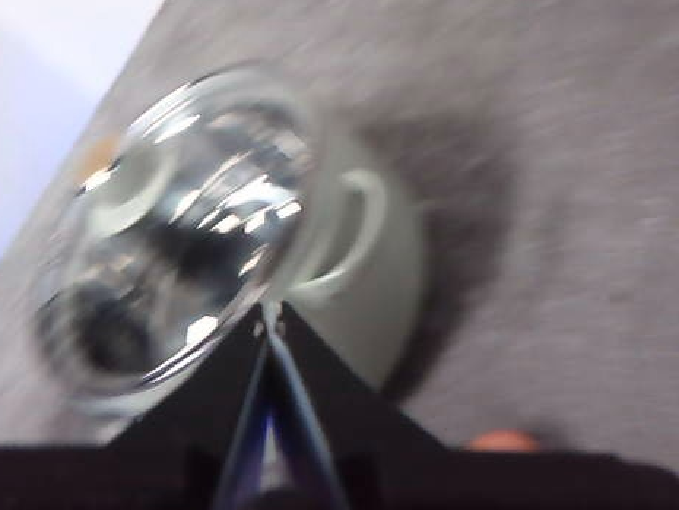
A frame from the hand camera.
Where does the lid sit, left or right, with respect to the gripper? Left.
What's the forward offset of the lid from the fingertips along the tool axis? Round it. About 35 cm.
